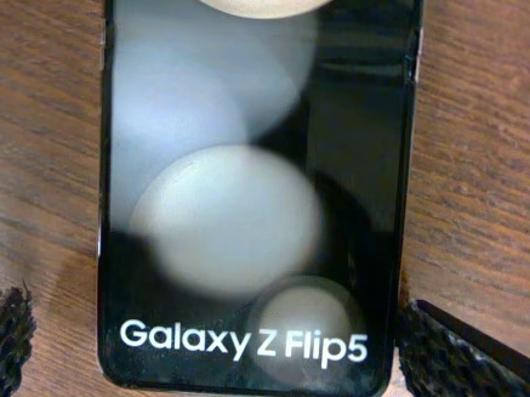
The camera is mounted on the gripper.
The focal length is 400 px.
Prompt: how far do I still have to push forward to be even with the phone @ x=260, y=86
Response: 0.017 m

